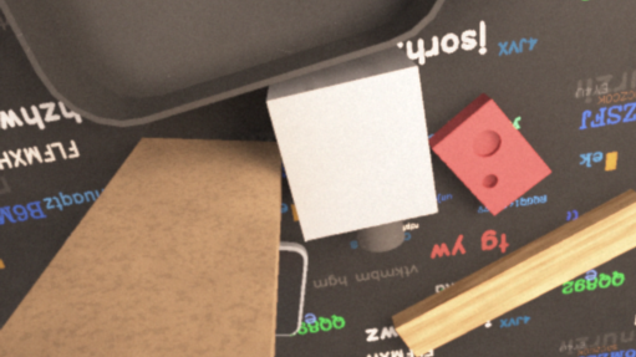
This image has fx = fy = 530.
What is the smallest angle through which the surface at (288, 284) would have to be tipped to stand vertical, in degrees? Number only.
90
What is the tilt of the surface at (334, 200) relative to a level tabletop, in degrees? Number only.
0
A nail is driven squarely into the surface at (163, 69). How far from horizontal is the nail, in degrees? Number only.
90
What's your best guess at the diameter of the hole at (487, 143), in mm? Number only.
17
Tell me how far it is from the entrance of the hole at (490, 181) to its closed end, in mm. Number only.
5
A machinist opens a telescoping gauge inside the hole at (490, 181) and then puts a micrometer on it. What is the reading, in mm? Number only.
9
